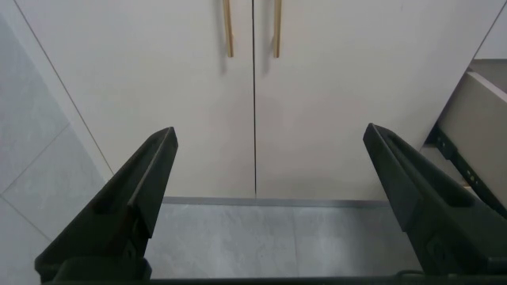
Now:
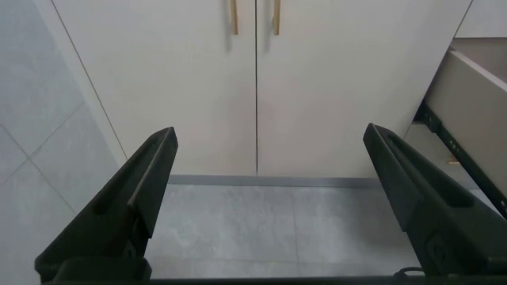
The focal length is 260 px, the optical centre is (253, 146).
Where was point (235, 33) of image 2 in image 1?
[230, 55]
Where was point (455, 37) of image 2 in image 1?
[474, 58]
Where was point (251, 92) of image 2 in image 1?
[249, 115]
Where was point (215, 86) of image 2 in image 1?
[209, 110]
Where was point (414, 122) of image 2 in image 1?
[426, 145]
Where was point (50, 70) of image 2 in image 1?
[25, 97]
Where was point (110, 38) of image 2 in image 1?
[92, 60]
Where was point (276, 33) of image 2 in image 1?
[276, 55]
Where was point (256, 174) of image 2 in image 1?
[255, 196]
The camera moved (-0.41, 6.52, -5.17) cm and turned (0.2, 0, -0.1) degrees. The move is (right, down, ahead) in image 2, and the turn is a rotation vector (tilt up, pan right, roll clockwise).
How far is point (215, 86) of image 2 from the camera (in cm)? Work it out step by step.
In image 1: (209, 110)
Lens distortion: small
Corrected for the turn = (209, 110) rotated by (-0.2, 0, 0.1) degrees = (209, 111)
Disparity in y = 111 − 86 = 25 px
Pixels from centre = 111 − 146 = -35 px
Depth = (focal length × move down − pixels from centre × move ahead) ÷ disparity = (260 × 6.52 − (-35) × (-5.17)) ÷ 25 = (1695.2 − 180.95) ÷ 25 = 1514.25 ÷ 25 = 60.6 cm
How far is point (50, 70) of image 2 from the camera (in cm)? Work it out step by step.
In image 1: (25, 97)
Lens distortion: small
Corrected for the turn = (25, 97) rotated by (-0.2, 0, 0.1) degrees = (25, 98)
Disparity in y = 98 − 70 = 28 px
Pixels from centre = 98 − 146 = -48 px
Depth = (focal length × move down − pixels from centre × move ahead) ÷ disparity = (260 × 6.52 − (-48) × (-5.17)) ÷ 28 = (1695.2 − 248.16) ÷ 28 = 1447.04 ÷ 28 = 51.7 cm
